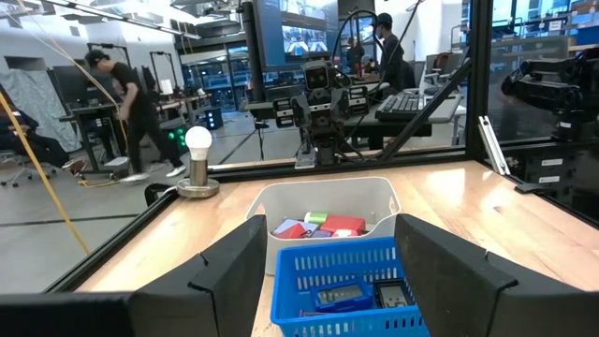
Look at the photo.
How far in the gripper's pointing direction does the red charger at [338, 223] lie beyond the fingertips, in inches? 11.7 in.
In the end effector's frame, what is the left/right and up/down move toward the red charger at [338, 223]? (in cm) Right: 4.2 cm and down: 16.8 cm.
